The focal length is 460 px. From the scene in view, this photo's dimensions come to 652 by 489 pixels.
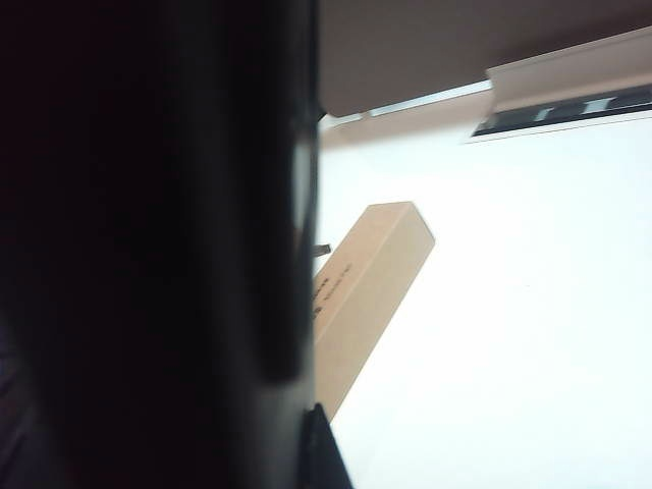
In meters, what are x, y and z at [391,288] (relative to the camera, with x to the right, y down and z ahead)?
(0.064, 0.049, 0.492)

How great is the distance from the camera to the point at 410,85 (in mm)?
847

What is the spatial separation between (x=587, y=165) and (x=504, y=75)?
24.5 centimetres

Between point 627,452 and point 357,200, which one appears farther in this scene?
point 357,200

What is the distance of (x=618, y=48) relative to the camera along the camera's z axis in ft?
1.88

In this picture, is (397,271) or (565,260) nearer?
(565,260)

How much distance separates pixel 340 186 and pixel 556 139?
0.35 meters

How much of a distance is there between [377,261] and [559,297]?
17.0 cm

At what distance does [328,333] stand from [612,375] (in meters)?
0.23

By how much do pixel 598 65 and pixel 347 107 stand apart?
1.644 feet

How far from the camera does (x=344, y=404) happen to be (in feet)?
1.44

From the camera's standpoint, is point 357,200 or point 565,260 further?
point 357,200

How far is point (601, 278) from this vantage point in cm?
39.2

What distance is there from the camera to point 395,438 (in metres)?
0.38

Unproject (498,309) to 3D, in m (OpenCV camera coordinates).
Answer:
(0.153, 0.061, 0.425)

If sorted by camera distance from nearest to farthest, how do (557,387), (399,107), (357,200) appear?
(557,387) → (357,200) → (399,107)

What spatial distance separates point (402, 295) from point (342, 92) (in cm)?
58.8

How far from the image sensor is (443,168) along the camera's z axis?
0.67 meters

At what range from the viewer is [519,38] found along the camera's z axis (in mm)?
670

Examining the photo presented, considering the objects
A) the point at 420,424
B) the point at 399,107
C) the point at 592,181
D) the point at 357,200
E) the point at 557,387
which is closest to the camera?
the point at 557,387

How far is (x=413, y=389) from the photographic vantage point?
0.41 meters

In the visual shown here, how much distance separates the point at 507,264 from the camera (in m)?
0.46

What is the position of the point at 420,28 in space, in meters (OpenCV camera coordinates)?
(0.141, -0.343, 0.743)
